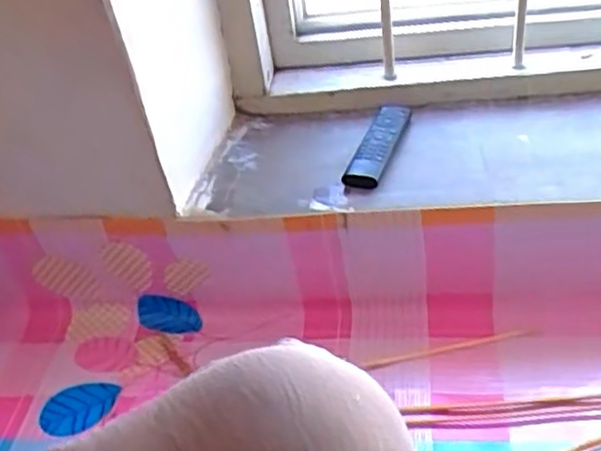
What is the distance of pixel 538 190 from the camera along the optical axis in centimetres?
74.3

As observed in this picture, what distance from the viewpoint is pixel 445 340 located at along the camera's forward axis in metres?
0.816

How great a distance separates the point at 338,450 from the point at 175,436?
0.209 feet

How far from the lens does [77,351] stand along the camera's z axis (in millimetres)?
888

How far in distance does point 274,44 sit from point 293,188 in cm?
31.1

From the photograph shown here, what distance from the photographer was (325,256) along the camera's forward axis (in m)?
0.798

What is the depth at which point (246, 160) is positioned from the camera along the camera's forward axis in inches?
35.16

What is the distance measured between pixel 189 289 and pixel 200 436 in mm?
622

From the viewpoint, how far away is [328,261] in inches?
31.56

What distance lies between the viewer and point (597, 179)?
0.739 meters

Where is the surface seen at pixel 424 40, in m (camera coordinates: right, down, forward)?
(0.183, -0.273, 1.021)

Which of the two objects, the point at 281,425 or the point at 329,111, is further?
the point at 329,111

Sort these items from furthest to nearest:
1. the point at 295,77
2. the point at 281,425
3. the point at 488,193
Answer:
the point at 295,77 → the point at 488,193 → the point at 281,425

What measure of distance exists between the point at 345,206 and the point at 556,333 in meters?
0.285

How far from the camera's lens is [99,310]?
0.894 m

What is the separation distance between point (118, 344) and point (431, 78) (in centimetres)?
54.1

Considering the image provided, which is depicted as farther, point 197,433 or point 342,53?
point 342,53

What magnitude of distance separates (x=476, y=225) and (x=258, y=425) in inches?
21.80

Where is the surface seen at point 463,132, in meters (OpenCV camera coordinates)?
(0.200, -0.114, 0.844)

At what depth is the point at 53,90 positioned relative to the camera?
77.6cm

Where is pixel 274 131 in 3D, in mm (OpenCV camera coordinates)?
(-35, -128, 953)

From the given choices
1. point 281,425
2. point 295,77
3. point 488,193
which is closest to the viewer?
point 281,425
